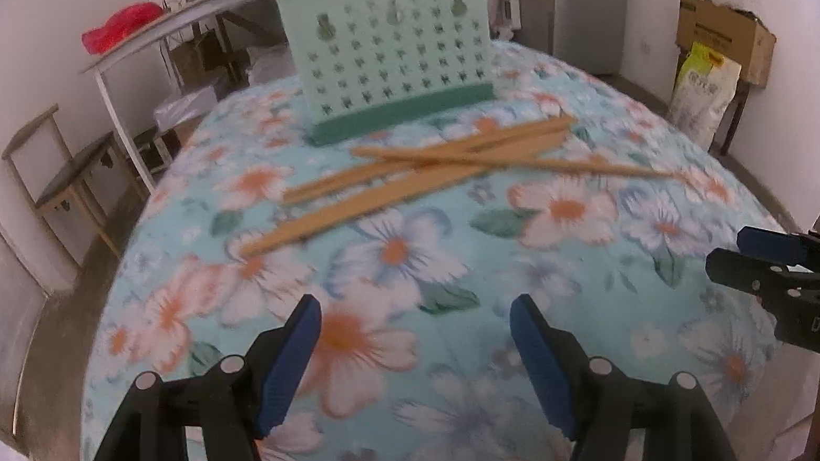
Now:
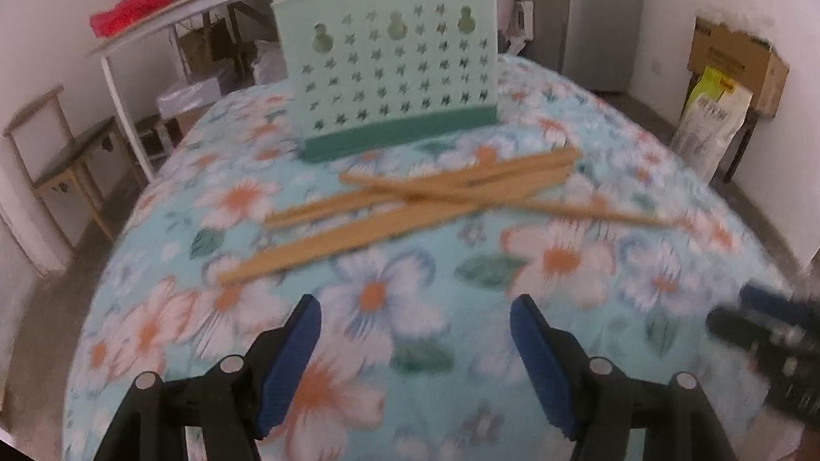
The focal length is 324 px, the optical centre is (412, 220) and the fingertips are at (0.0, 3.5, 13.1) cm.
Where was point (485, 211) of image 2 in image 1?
[491, 173]
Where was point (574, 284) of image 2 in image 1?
[582, 229]
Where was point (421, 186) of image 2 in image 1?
[430, 153]
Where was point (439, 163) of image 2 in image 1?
[444, 134]
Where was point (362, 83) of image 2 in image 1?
[365, 68]
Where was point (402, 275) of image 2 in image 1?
[420, 231]
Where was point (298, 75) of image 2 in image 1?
[304, 63]
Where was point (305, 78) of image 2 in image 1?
[310, 65]
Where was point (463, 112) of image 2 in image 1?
[461, 90]
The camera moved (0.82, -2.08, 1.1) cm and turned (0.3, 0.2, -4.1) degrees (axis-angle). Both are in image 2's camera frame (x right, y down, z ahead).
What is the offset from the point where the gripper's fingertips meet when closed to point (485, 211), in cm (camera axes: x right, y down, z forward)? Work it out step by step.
Match in image 1: (491, 173)
Lens distortion: small
With the camera's turn undone = (491, 173) rotated by (-0.3, -0.2, 4.1) degrees = (493, 180)
Shift in y = 180 − 211 = -31 px
Pixels from centre = 180 − 220 = -40 px
Depth = (focal length × move down − pixels from centre × move ahead) / shift = (324 × (-2.08) − (-40) × 1.1) / (-31) = (-673.92 − (-44)) / (-31) = -629.92 / (-31) = 20.3 cm
Right of the camera = (x − centre x) × depth / focal length = (485 − 412) × 20.3 / 324 = 4.6 cm
Down from the camera = (y − centre y) × depth / focal length = (211 − 220) × 20.3 / 324 = -0.6 cm
Offset = (right, down, depth) − fingertips = (4.6, -0.6, 20.3) − (0.0, 3.5, 13.1) = (4.6, -4.1, 7.2) cm
If I closed now, would that point be between the fingertips? no
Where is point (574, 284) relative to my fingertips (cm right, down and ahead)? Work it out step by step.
Match in image 1: (582, 229)
Lens distortion: too large to triangulate
Estimated depth ≈ 14.9 cm
Right of the camera ≈ 8.3 cm
Down from the camera ≈ 3.2 cm
Offset = (right, down, depth) − fingertips = (8.3, 3.2, 14.9) − (0.0, 3.5, 13.1) = (8.3, -0.3, 1.8) cm
If I closed now, would that point be between the fingertips? no
